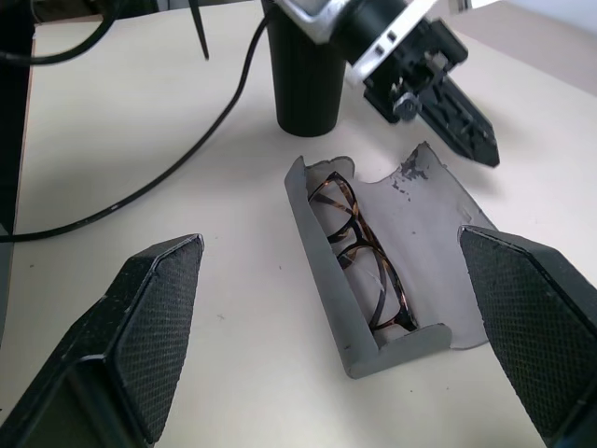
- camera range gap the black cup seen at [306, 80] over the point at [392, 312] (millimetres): 82
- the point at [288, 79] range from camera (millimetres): 311
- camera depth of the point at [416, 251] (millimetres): 260
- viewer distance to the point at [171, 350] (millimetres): 77
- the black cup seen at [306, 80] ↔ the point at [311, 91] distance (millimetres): 11
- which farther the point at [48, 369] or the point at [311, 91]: point at [311, 91]
